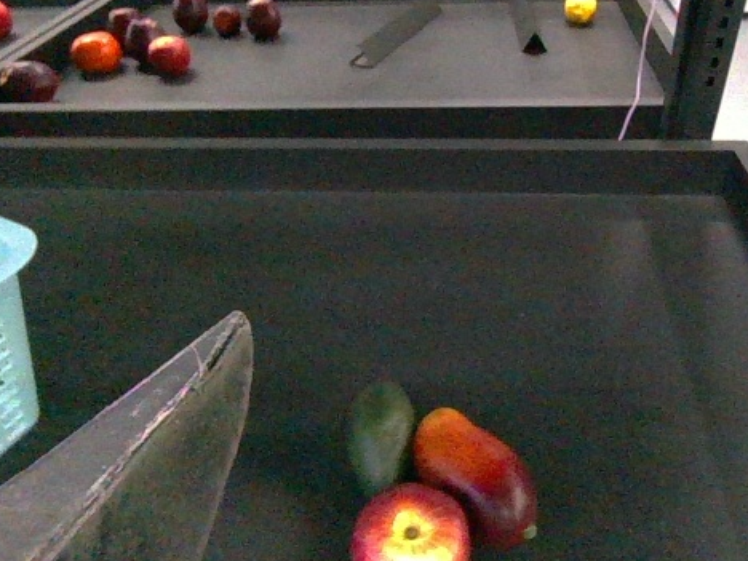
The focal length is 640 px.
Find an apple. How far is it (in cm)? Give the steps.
Location: (413, 529)
Endpoints: (355, 528), (467, 528)
Size in the image = 467 - 355 = 112 px
Real size ≈ 7.4 cm
Distance from the camera = focal length × real size / size in the image = 640 × 7.4 / 112 = 42.3 cm
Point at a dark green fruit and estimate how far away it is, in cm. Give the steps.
Location: (381, 429)
Endpoints: (349, 439), (409, 439)
Size in the image = 409 - 349 = 60 px
Real size ≈ 4.8 cm
Distance from the camera = focal length × real size / size in the image = 640 × 4.8 / 60 = 51.2 cm
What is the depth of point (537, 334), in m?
0.643
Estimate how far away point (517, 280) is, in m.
0.715
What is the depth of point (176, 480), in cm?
7.7
